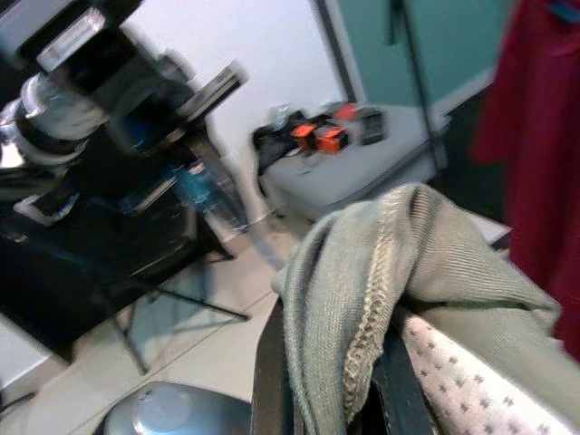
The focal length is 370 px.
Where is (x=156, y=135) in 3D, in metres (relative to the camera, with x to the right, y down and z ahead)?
(-0.085, -0.048, 0.236)

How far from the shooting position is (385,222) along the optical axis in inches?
3.13

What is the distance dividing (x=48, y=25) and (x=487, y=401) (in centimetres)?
22.4

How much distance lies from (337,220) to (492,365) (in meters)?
0.044

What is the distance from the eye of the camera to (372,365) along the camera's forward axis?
0.064 metres

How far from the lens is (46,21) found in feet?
0.574

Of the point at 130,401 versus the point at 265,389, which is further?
the point at 130,401

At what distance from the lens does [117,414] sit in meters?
0.340

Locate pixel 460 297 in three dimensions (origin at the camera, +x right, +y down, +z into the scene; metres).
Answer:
(0.041, 0.021, 0.086)

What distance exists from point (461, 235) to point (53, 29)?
7.96 inches

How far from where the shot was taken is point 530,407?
6.8cm

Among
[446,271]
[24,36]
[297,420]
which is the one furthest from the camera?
[24,36]

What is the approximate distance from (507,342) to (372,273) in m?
0.036

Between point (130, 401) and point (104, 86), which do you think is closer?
point (104, 86)

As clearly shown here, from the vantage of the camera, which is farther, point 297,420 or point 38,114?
point 38,114

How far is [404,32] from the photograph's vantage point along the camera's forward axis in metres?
0.672

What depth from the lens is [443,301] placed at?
8.6 cm

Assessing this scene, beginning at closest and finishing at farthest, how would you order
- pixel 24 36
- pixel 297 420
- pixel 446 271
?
pixel 297 420, pixel 446 271, pixel 24 36

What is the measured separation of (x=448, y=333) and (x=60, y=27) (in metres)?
0.210

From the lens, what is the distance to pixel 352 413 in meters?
0.063

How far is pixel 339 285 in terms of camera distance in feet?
0.235

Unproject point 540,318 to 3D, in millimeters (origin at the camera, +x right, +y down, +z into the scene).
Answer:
(62, 27, 89)
